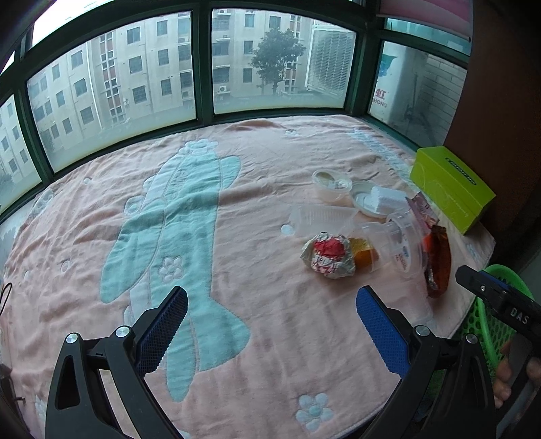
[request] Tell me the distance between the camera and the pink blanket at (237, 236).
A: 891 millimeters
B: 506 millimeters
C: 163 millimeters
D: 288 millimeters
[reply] D: 288 millimeters
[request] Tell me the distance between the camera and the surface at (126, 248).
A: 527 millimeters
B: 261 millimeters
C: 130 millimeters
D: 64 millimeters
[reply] B: 261 millimeters
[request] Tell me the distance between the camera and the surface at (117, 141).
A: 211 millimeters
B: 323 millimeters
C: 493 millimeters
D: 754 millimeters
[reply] C: 493 millimeters
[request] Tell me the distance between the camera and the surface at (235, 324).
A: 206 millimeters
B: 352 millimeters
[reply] A: 206 millimeters
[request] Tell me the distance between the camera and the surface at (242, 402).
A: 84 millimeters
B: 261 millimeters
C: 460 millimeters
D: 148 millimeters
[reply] D: 148 millimeters
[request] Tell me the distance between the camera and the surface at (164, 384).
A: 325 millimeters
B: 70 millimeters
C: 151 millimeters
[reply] C: 151 millimeters
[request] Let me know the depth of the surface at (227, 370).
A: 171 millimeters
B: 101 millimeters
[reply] A: 171 millimeters
